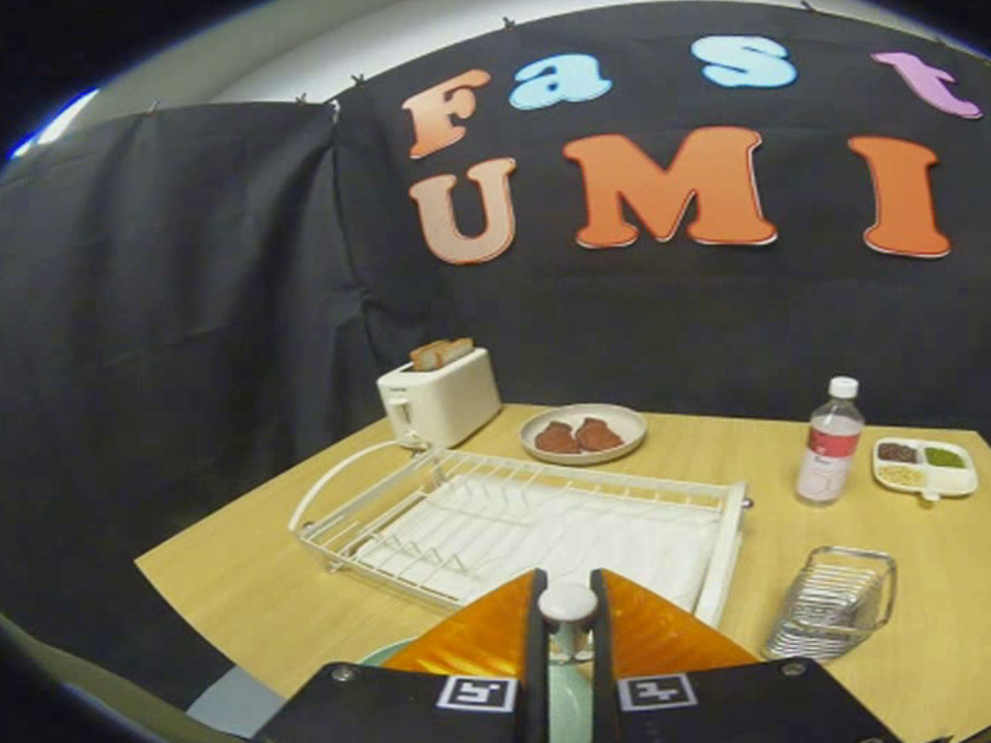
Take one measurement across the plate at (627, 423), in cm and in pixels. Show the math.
True size: about 20.1 cm
Edge pixels: (521, 434), (645, 434)
Size in pixels = 645 - 521 = 124 px
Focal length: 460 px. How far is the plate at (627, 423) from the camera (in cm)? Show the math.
Distance from the camera = focal length * true size / size in pixels = 460 * 20.1 / 124 = 74.6 cm
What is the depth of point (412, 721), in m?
0.062
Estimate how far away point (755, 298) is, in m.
0.716
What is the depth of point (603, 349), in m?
0.899
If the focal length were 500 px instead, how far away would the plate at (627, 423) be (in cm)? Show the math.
Distance from the camera = focal length * true size / size in pixels = 500 * 20.1 / 124 = 81.0 cm
